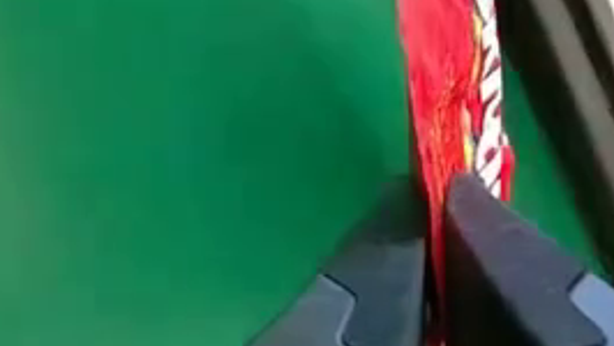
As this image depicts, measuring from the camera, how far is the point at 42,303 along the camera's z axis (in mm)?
145

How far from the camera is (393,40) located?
162mm

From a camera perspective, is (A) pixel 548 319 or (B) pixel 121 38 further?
(B) pixel 121 38

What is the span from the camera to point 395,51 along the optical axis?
0.531 ft

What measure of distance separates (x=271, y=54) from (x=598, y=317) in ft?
0.34

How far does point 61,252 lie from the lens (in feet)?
0.48

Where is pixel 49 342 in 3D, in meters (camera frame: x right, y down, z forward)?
(-0.047, 0.030, 0.145)

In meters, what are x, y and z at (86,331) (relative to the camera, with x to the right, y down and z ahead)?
(-0.040, 0.029, 0.147)

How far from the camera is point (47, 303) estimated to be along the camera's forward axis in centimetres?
14.5

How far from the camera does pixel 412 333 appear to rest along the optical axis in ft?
0.21

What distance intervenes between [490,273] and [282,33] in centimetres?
9.3

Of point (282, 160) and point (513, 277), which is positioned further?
point (282, 160)

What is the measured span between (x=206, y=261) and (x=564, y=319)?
3.82 inches

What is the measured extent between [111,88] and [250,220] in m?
0.04

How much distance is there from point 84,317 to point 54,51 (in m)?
0.05

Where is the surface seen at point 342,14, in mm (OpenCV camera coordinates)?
(8, -34, 159)

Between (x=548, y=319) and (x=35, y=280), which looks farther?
(x=35, y=280)

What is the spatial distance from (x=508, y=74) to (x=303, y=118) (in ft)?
0.16

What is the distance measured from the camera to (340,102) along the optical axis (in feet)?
0.52

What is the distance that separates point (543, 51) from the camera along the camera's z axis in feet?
0.53

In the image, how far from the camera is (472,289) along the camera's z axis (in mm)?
79
